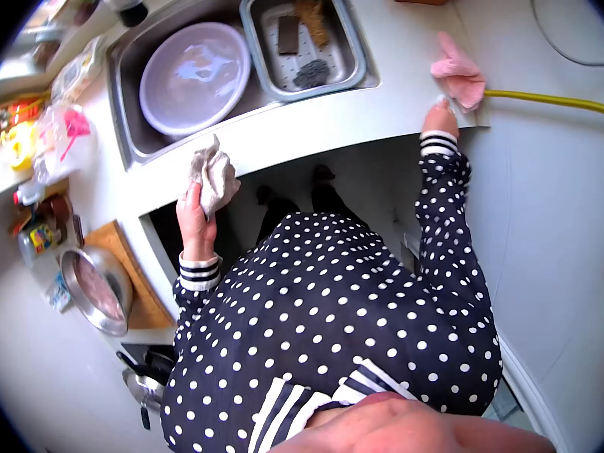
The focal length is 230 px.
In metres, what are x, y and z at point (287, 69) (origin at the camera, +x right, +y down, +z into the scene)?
(-0.041, -0.385, 0.472)

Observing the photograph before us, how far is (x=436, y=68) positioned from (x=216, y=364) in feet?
1.979

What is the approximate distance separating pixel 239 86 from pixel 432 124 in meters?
0.453

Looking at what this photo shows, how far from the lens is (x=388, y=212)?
4.341ft

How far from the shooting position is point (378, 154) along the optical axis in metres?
1.155

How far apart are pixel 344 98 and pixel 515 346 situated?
2.740 ft

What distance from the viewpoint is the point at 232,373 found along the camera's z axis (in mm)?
182

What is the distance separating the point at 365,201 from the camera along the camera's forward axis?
1.311 meters

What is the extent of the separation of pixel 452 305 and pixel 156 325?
0.750 meters

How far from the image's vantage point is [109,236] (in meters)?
0.454

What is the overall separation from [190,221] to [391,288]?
293 millimetres

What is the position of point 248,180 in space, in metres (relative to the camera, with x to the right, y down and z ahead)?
(-0.328, -0.282, 1.382)

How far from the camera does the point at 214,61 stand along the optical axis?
1.715 ft

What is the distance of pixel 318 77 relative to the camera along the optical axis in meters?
0.467

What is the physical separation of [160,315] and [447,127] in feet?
2.826

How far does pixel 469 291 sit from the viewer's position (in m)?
0.222

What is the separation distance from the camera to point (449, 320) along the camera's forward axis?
0.625 ft

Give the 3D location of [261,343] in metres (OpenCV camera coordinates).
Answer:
(-0.041, 0.116, 0.207)
